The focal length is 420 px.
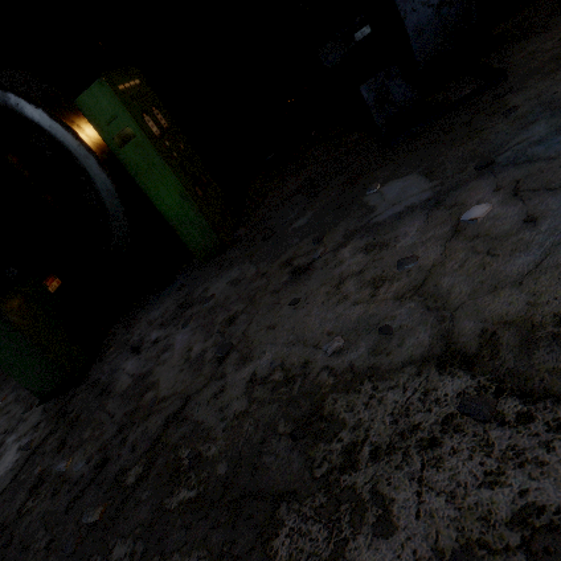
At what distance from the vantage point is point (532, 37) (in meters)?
5.65

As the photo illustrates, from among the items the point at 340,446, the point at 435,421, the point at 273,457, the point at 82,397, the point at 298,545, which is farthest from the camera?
the point at 82,397

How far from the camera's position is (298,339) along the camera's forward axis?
10.5 feet

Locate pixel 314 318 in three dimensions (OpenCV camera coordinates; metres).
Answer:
(0.26, 0.31, 3.32)

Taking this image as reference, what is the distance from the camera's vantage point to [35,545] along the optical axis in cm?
289

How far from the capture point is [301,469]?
86.4 inches

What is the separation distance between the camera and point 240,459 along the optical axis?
2.49 metres

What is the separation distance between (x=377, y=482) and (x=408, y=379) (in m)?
0.62

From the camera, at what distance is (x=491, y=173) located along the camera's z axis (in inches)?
142

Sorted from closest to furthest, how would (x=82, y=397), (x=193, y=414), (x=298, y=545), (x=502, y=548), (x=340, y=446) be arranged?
(x=502, y=548), (x=298, y=545), (x=340, y=446), (x=193, y=414), (x=82, y=397)

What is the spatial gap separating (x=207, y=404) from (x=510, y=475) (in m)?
2.13

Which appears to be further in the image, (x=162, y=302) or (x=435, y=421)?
(x=162, y=302)

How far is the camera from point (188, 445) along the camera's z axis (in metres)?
2.88

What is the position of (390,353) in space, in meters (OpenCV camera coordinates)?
(0.66, 0.45, 2.55)

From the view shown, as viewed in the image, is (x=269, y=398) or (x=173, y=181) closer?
(x=269, y=398)

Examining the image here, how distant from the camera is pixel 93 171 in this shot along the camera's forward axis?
5338 millimetres

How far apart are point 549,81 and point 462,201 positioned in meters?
1.87

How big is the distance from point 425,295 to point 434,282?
0.42ft

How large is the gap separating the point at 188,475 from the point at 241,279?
250cm

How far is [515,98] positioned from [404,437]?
3.89 metres

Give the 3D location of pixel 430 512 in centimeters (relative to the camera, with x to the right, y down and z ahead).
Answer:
(61, 96, 168)

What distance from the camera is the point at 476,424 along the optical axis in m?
1.90

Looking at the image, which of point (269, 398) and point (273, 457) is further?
point (269, 398)
